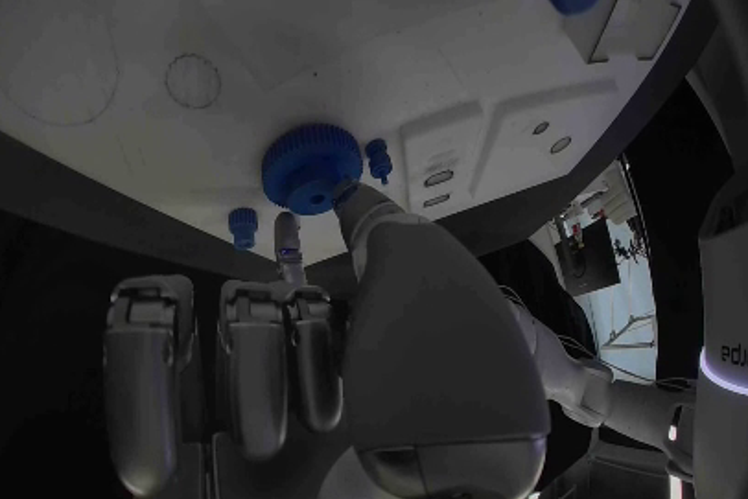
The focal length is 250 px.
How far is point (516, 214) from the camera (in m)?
0.346
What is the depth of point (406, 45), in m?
0.088
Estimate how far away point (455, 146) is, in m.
0.146
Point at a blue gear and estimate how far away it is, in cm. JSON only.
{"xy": [303, 170], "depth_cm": 12.8}
